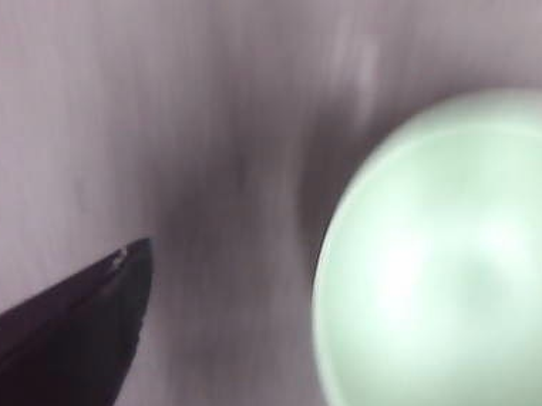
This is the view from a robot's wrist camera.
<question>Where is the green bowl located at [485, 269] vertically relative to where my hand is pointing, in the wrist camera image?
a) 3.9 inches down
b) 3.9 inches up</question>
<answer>a</answer>
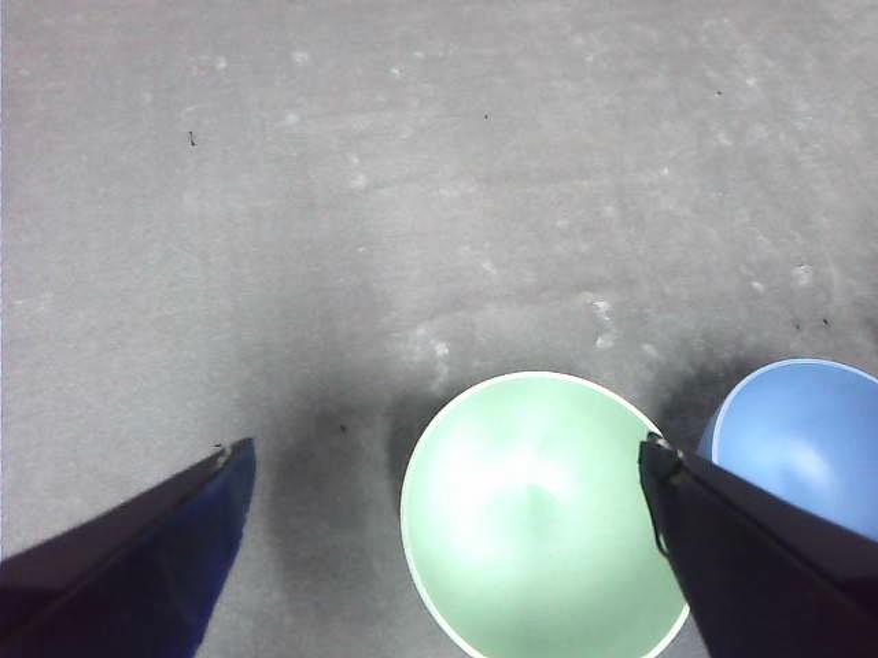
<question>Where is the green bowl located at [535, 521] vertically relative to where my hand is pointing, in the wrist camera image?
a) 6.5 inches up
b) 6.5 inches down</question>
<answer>b</answer>
